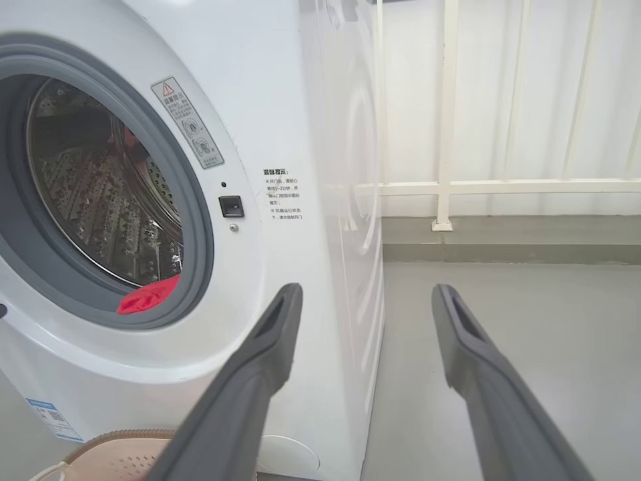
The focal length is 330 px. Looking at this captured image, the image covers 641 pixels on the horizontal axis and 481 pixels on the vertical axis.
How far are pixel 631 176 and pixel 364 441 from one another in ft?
3.91

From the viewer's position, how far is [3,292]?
19.42 inches

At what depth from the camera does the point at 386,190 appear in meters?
1.20

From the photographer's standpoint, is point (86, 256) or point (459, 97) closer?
point (86, 256)

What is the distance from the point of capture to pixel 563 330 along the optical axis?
73.2 centimetres

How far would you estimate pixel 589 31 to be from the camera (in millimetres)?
908

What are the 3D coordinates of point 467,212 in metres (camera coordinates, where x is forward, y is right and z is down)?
(1.286, 0.592, -0.115)

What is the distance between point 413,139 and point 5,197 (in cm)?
111.4

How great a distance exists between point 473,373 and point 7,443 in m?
0.98

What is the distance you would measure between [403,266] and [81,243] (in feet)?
2.91

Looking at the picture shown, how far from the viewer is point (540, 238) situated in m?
1.04

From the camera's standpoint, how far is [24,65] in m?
0.33

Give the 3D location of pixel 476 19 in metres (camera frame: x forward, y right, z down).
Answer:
(1.032, 0.494, -0.706)

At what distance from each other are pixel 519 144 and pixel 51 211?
4.213ft

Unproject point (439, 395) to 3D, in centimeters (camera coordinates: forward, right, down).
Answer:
(62.3, 23.9, 31.5)

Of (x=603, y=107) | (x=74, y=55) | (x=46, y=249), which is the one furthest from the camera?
(x=603, y=107)

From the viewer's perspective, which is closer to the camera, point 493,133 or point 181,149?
point 181,149

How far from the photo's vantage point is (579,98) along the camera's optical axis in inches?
37.96

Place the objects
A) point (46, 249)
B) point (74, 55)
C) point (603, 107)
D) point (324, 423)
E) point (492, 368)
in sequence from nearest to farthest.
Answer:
point (492, 368)
point (74, 55)
point (324, 423)
point (46, 249)
point (603, 107)

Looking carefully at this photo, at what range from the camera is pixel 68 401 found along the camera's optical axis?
55.0cm

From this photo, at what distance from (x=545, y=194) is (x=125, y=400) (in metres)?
1.40

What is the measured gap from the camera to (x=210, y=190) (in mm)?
337

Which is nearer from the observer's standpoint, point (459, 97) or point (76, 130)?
point (76, 130)
